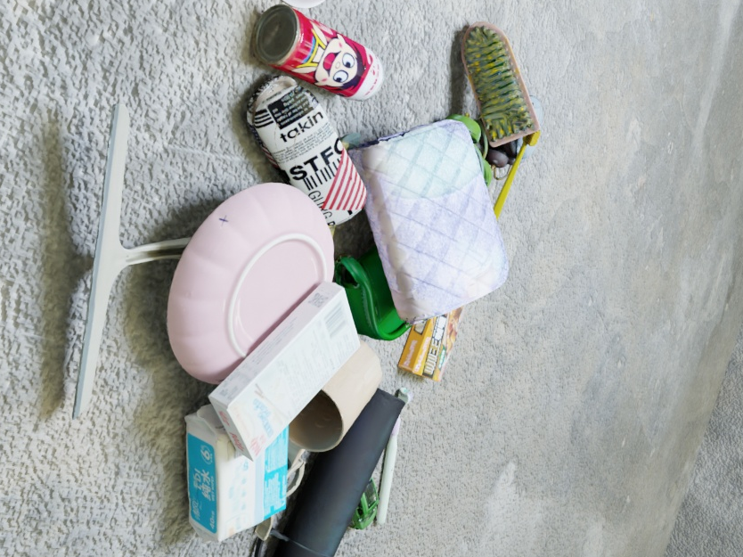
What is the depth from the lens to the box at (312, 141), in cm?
77.8
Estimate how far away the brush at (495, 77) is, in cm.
97.6
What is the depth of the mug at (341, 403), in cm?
85.6
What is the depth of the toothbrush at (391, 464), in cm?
106.3
